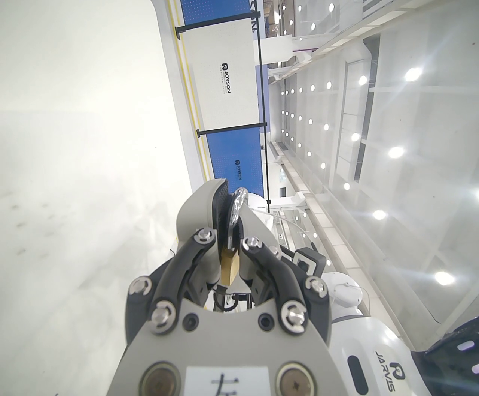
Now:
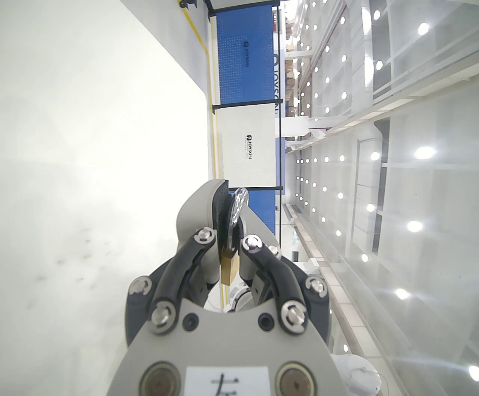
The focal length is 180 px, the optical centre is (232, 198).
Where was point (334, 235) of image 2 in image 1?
[319, 168]
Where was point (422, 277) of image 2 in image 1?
[399, 199]
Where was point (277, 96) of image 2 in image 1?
[254, 10]
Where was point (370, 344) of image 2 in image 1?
[349, 258]
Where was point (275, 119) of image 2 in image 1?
[253, 41]
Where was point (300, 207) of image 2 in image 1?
[286, 144]
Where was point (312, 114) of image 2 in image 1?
[296, 33]
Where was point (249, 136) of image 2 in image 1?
[225, 65]
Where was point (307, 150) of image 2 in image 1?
[292, 78]
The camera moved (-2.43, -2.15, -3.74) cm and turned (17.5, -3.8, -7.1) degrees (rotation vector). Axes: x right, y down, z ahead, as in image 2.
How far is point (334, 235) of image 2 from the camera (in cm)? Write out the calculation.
Match in image 1: (319, 168)
Lens distortion: small
Without the rotation = (319, 168) rotated by (-17.5, 3.8, 7.1) degrees = (334, 235)
Parallax in x = 334 - 334 = 0 px, too small to triangulate
Estimated depth ~ 1009.7 cm
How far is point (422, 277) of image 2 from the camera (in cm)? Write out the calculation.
Match in image 1: (399, 199)
Lens distortion: too large to triangulate
Estimated depth ~ 558.6 cm
